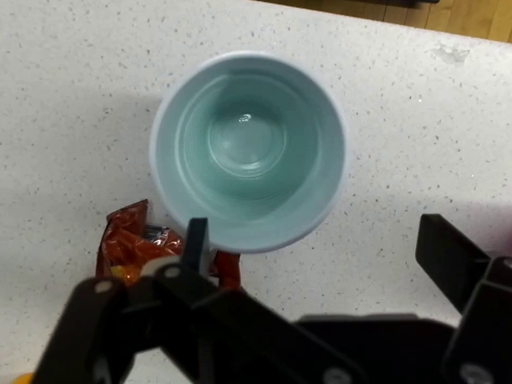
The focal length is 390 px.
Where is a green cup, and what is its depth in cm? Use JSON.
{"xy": [247, 147], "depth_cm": 29.9}
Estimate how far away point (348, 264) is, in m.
0.32
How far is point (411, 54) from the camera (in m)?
0.29
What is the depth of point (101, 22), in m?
0.29
